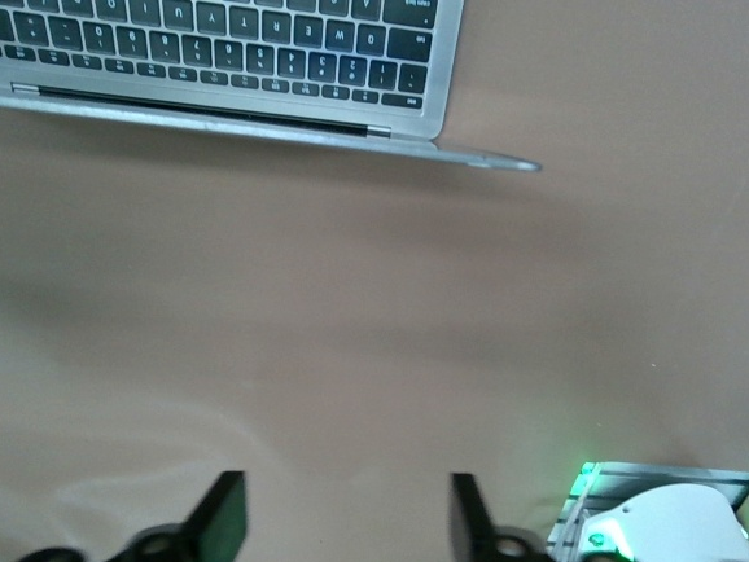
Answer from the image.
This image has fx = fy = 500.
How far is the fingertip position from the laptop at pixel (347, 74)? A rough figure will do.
around 26 centimeters
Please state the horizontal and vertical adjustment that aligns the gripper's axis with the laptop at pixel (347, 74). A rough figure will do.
left 1 centimeter, then up 19 centimeters
